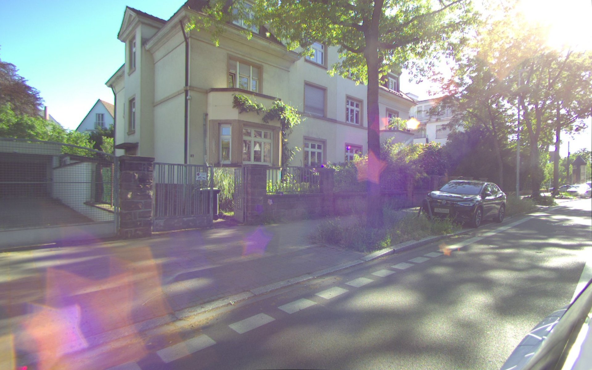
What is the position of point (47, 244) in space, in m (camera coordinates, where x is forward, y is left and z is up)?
(6.14, 4.91, -1.20)

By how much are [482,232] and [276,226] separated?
633cm

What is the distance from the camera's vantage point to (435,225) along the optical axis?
346 inches

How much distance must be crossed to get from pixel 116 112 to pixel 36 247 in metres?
18.7

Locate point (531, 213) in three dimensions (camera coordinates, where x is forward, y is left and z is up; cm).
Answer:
(1542, -1207, -154)

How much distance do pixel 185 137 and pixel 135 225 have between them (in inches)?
269

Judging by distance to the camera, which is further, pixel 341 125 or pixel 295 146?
pixel 341 125

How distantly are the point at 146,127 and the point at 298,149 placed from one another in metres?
8.21

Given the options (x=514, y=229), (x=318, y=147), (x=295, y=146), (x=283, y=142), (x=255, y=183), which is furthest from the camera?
(x=318, y=147)

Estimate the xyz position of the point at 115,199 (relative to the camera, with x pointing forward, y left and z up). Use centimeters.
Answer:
(685, 395, -38)

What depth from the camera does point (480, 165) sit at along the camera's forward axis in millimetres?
26358

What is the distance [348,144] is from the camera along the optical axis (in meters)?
21.0

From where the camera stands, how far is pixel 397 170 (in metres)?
16.5

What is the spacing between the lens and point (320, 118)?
61.7 feet

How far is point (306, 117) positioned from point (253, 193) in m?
9.78

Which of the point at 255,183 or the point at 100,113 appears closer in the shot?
the point at 255,183

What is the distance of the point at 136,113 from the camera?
1620 cm

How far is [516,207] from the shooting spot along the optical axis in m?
14.7

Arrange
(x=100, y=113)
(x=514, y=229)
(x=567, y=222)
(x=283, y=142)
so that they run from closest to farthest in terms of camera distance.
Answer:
(x=514, y=229)
(x=567, y=222)
(x=283, y=142)
(x=100, y=113)

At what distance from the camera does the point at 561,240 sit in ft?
26.8

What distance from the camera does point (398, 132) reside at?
23023 mm

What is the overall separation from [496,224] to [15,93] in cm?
4765
